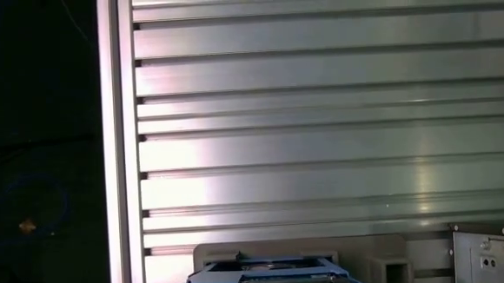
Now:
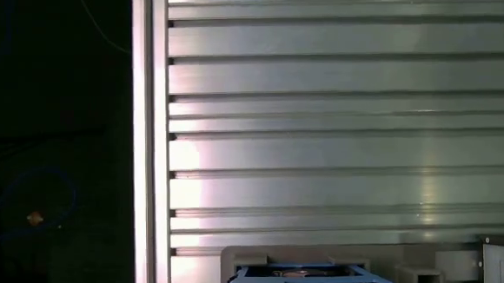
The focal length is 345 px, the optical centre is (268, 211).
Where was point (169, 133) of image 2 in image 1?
[138, 134]
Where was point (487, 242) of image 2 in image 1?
[456, 230]
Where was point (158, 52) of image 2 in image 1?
[124, 55]
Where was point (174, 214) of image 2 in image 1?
[147, 215]
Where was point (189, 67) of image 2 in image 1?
[157, 68]
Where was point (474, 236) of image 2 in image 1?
[446, 224]
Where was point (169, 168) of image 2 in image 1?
[140, 169]
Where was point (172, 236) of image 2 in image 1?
[145, 236]
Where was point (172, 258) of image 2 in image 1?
[146, 258]
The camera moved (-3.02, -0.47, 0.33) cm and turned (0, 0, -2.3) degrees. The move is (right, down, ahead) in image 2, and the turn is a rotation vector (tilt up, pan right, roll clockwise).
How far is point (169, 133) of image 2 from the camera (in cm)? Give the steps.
Same point in image 1: (138, 134)
Lens distortion: small
Corrected for the turn = (138, 134) rotated by (0, 0, 2.3) degrees = (141, 129)
Parallax in x = 141 - 169 = -28 px
Pixels from centre = 141 - 268 = -127 px
Depth = (focal length * move right - pixels from centre * move ahead) / parallax = (345 * (-3.02) - (-127) * 0.33) / (-28) = (-1041.9 - (-41.91)) / (-28) = -999.99 / (-28) = 35.7 cm
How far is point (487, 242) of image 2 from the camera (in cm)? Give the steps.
Same point in image 1: (456, 230)
Lens distortion: small
Corrected for the turn = (456, 230) rotated by (0, 0, 2.3) degrees = (455, 238)
Parallax in x = 455 - 487 = -32 px
Pixels from centre = 455 - 268 = 187 px
Depth = (focal length * move right - pixels from centre * move ahead) / parallax = (345 * (-3.02) - 187 * 0.33) / (-32) = (-1041.9 - 61.71) / (-32) = -1103.61 / (-32) = 34.5 cm
